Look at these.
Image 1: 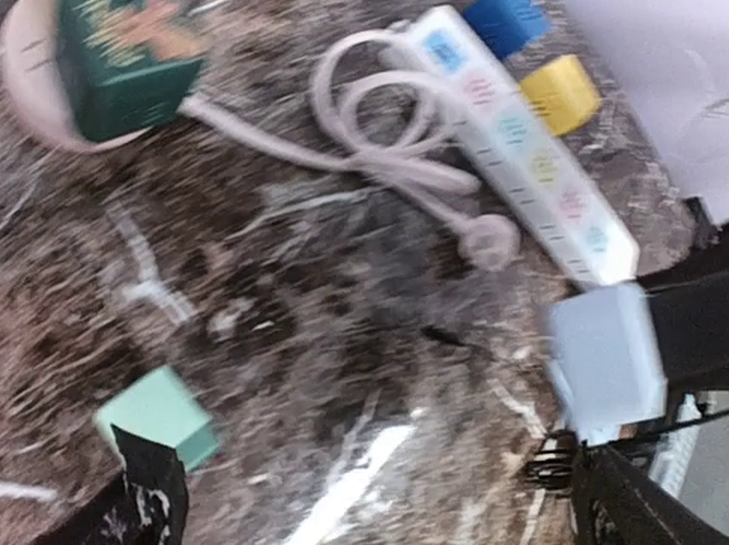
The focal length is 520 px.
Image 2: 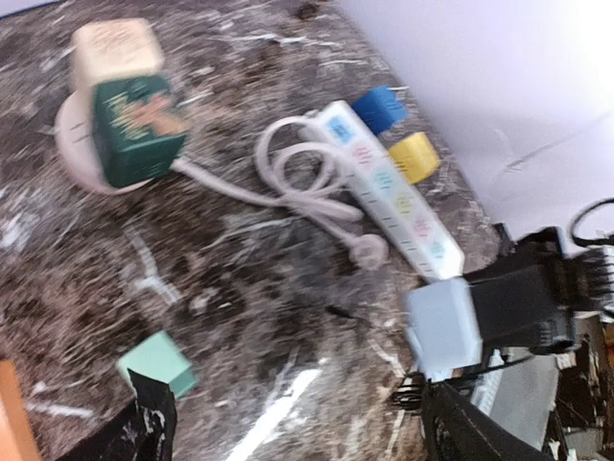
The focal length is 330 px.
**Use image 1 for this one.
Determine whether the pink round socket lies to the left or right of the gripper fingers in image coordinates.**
left

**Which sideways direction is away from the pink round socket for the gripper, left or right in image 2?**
right

